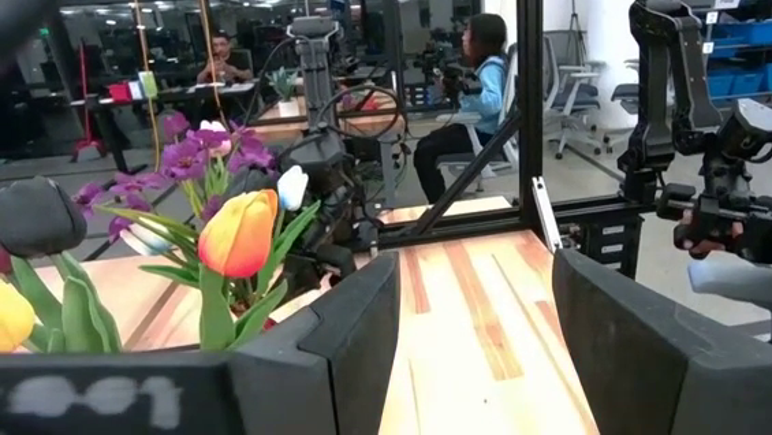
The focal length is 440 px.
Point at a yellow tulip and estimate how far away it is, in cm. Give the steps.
Pixel: (235, 242)
Opposite edges: (237, 196), (237, 277)
Span in pixels = 277 - 196 = 81 px
Physical span ≈ 4.0 cm
Depth = focal length · physical span / span in pixels = 440 · 4.0 / 81 = 21.7 cm
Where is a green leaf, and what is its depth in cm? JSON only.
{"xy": [216, 323], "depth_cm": 24.1}
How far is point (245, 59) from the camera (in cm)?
401.7
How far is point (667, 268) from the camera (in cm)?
225.4
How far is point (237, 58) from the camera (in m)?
4.015
